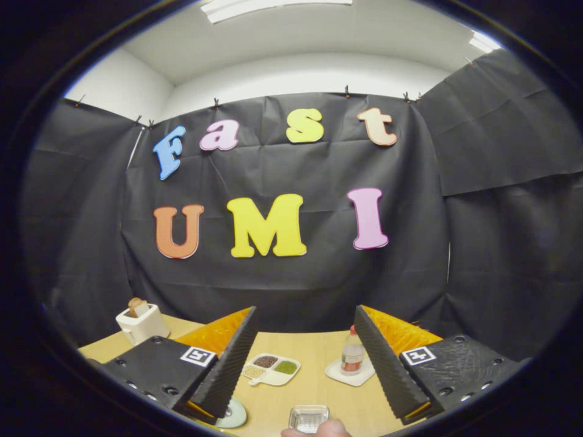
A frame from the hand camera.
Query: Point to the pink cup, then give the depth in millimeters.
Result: I'd need a view that shows the pink cup, and this one doesn't.
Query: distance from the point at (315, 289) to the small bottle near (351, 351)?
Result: Approx. 444 mm.
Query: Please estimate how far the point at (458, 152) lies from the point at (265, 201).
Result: Approx. 942 mm.
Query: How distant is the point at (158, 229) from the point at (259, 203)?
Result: Approx. 579 mm.
